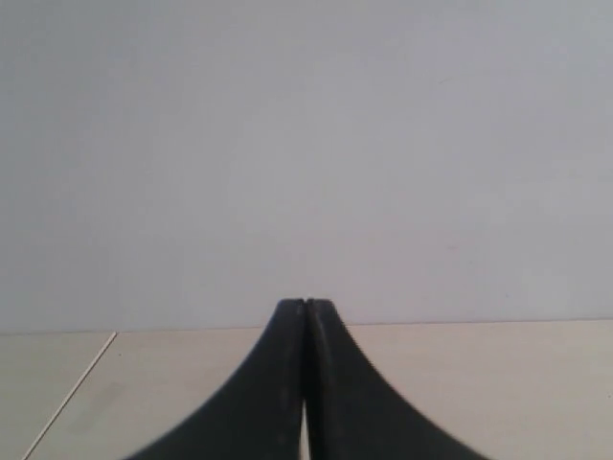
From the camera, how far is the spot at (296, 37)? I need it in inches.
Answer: 21.2
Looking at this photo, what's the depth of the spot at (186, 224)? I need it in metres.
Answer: 0.659
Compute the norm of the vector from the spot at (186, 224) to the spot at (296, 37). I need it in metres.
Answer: 0.293
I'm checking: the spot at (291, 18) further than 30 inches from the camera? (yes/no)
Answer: no
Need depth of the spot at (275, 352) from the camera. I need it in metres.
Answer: 0.089
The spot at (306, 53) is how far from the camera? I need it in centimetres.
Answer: 54.7
